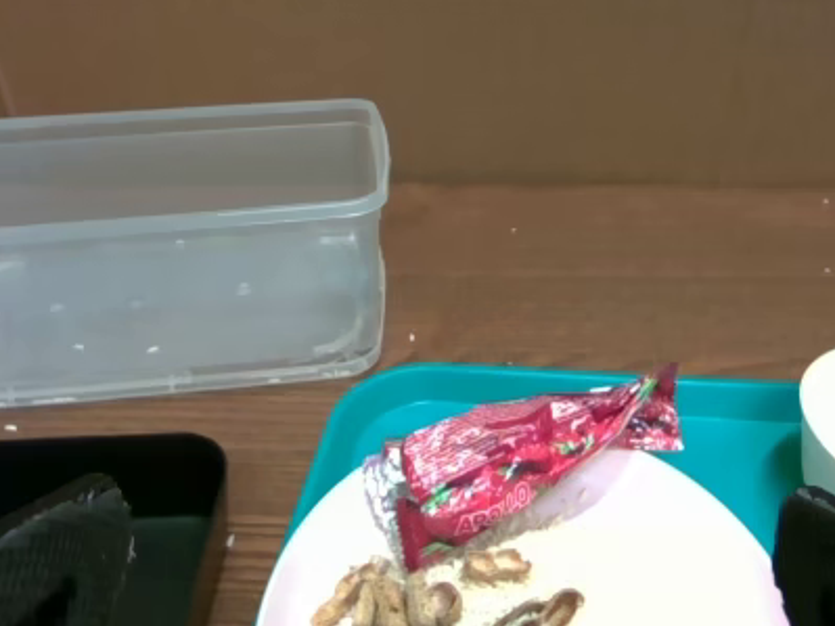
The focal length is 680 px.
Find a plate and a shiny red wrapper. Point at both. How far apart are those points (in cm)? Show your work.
Plate: pixel (672, 570), depth ~ 26.4 cm
Shiny red wrapper: pixel (455, 478), depth ~ 25.1 cm
Offset across the image ~ 9.4 cm
Depth offset = 26.4 - 25.1 = 1.3 cm
Distance = sqrt(offset across the image**2 + depth offset**2) = sqrt(9.4**2 + 1.3**2) = 9.5 cm
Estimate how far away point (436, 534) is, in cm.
24.7
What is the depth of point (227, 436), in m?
0.34
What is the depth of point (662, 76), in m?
0.56
